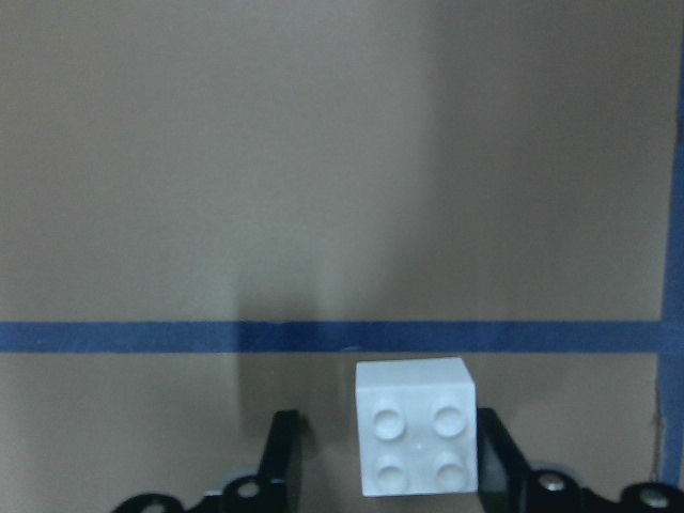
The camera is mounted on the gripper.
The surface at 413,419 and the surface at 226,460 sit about 6.6 cm from each other.
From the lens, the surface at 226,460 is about 16.1 cm away.
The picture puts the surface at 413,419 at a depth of 13.8 cm.
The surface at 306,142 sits 14.4 cm from the camera.
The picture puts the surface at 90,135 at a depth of 14.6 cm.
